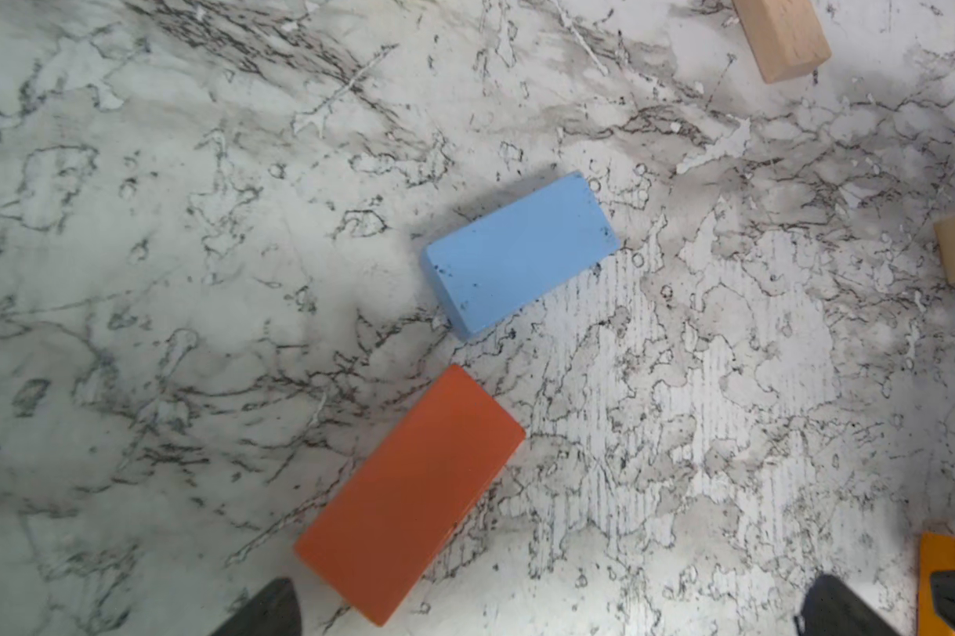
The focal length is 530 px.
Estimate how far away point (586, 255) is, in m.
0.173
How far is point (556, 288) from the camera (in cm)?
18.3
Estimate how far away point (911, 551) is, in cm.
21.7
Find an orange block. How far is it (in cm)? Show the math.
Location: (378, 536)
Endpoints: (371, 456), (454, 527)
Size in the image = sqrt((454 - 371)**2 + (527 - 456)**2) = 109 px
Actual size ~ 2.9 cm
Depth = focal length * actual size / size in the image = 530 * 2.9 / 109 = 14.1 cm
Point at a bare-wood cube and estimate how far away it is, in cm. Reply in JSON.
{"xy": [774, 7], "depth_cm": 22.8}
